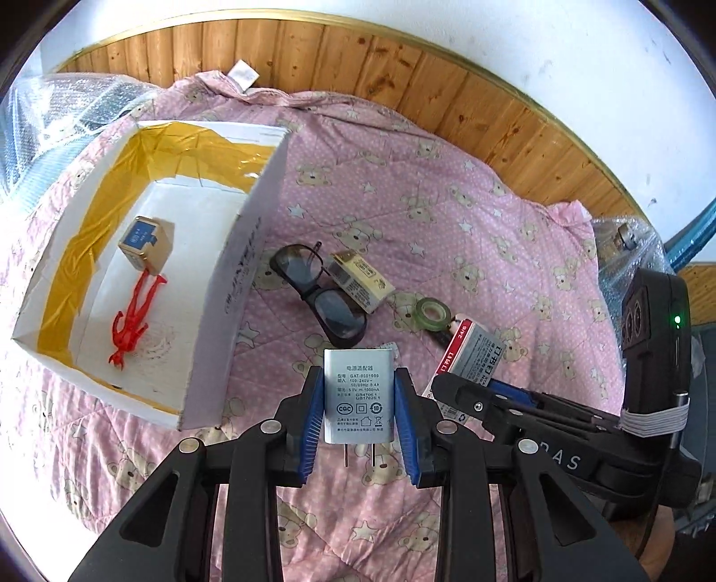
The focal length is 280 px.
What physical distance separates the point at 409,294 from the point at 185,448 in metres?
0.321

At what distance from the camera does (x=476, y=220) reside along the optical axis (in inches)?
17.85

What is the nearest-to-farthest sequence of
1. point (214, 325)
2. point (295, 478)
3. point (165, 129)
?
point (295, 478), point (214, 325), point (165, 129)

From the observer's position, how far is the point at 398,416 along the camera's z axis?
10.1 centimetres

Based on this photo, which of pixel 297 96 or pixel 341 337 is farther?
pixel 297 96

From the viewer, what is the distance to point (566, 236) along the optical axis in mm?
523

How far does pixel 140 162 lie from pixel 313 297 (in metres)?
0.323

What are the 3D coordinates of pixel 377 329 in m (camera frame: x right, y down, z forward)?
(0.024, 0.031, 0.323)

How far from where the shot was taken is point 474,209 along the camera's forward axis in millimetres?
468

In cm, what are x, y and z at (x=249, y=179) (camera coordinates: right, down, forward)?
(-14.8, -16.8, 32.7)

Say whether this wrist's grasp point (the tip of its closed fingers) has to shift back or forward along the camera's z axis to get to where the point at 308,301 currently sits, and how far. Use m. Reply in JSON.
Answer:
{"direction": "forward", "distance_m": 0.160}

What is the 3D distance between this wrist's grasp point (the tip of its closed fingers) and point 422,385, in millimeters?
204

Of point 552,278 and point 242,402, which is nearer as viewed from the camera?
point 242,402

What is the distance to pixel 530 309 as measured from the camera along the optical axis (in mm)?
410

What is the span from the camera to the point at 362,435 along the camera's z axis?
0.363ft

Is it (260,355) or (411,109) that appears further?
(411,109)

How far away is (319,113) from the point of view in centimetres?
45.3

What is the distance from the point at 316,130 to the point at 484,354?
0.464 m

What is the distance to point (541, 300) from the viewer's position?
427mm

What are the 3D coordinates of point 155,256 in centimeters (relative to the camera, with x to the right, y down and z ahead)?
(-23.6, -5.4, 25.3)

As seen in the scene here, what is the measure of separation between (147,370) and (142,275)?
0.113 meters

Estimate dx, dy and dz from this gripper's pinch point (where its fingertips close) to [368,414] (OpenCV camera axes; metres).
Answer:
(0.005, 0.013, -0.019)

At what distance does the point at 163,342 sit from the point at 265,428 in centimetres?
25.2

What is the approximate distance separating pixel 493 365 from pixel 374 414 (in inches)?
4.29

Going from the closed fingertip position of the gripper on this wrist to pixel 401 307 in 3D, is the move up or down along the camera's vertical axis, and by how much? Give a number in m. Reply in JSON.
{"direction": "up", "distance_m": 0.029}

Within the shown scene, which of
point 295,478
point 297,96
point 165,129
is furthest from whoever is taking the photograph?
point 297,96

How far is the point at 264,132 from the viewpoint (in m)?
0.257
